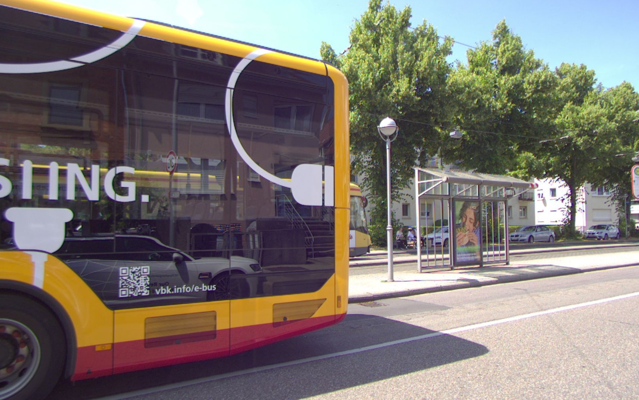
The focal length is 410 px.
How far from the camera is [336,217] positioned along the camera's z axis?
4608 millimetres

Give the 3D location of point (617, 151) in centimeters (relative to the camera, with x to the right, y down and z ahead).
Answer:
(2571, -400, 3746)

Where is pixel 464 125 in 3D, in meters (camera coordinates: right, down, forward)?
(10.53, -5.24, 31.10)

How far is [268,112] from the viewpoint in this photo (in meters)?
4.32

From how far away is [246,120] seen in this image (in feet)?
14.1

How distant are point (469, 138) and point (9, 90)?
93.0 ft

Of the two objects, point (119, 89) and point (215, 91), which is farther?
point (215, 91)

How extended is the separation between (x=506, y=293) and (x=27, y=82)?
27.3 feet

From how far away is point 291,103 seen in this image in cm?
440

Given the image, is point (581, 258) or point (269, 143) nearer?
point (269, 143)

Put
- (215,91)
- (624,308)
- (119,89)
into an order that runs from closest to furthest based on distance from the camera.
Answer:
(119,89), (215,91), (624,308)

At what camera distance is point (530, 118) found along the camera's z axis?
98.4ft

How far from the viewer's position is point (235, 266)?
3.91 m

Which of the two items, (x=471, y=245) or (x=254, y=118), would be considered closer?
(x=254, y=118)

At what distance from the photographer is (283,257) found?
4.14m

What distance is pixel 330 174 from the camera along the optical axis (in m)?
4.57

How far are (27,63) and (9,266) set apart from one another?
1483mm

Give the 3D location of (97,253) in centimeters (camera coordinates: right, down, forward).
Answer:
(-179, 41, 324)

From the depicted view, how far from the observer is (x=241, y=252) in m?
3.92

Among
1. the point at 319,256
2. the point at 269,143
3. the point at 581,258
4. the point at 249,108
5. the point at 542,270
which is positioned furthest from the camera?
the point at 581,258

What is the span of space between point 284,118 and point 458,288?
6079 mm

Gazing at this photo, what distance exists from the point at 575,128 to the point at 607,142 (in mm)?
5655

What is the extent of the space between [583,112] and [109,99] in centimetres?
3518
